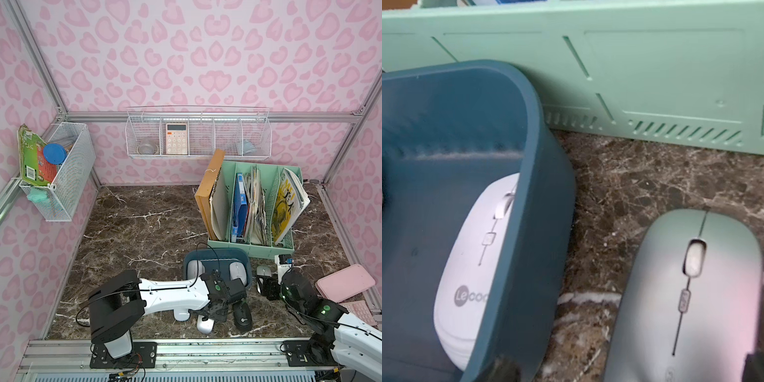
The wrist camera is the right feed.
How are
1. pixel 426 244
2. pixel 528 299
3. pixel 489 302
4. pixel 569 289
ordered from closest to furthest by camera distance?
pixel 489 302, pixel 528 299, pixel 569 289, pixel 426 244

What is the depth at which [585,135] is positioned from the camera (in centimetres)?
21.5

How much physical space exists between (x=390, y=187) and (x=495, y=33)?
16.8 centimetres

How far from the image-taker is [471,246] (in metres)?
0.181

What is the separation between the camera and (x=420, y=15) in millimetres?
168

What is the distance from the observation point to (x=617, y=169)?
19.6 cm

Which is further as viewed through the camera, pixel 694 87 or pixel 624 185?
pixel 624 185

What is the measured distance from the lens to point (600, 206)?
0.629 ft

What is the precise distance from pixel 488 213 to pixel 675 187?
10.2 centimetres

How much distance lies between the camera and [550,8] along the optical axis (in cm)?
12.8

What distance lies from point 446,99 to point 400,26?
39 millimetres

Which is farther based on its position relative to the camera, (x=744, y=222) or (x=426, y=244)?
(x=426, y=244)

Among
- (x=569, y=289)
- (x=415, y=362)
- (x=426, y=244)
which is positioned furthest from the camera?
(x=426, y=244)

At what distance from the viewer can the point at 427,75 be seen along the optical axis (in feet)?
0.623

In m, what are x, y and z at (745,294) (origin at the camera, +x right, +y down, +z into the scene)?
(0.070, 0.039, 0.124)

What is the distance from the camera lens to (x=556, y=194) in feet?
0.528

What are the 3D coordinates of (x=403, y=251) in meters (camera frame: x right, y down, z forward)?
(-0.111, 0.038, 0.245)

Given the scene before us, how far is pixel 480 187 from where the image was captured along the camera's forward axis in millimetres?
236

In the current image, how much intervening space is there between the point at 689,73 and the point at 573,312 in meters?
0.124

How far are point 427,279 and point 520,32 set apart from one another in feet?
0.510

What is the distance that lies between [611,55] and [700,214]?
0.257ft

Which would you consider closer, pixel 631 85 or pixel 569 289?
pixel 631 85

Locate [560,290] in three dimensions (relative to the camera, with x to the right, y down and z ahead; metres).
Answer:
(-0.005, 0.050, 0.184)
